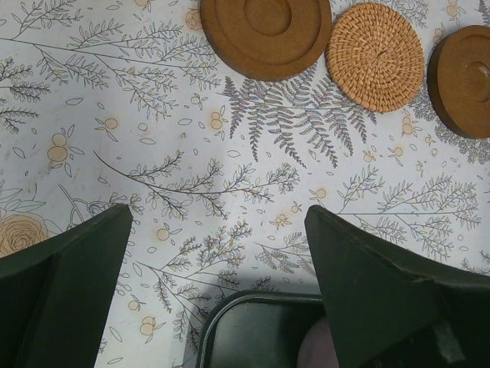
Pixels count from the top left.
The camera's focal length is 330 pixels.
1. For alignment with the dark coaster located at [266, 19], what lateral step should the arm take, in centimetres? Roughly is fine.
Estimate: 4 cm to the right.
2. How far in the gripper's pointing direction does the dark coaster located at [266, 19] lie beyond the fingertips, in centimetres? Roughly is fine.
18 cm ahead.
